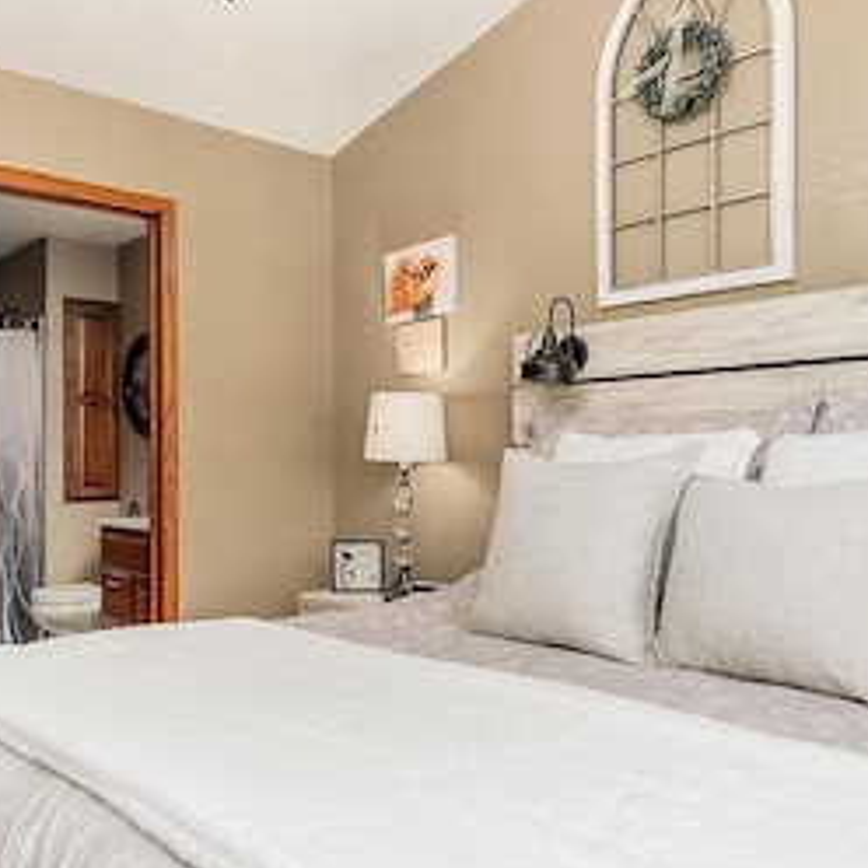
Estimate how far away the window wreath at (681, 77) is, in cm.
277.9
